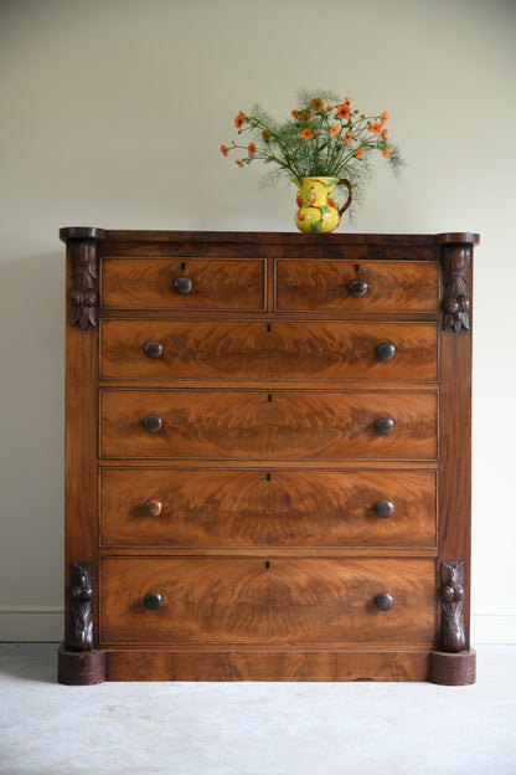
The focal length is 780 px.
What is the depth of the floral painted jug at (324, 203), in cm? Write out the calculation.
Endpoints: (296, 199), (353, 199)
True size ≈ 18.9 cm
Size in pixels = 353 − 296 = 57 px
Depth = focal length × true size ÷ size in pixels = 780 × 18.9 ÷ 57 = 258.6 cm
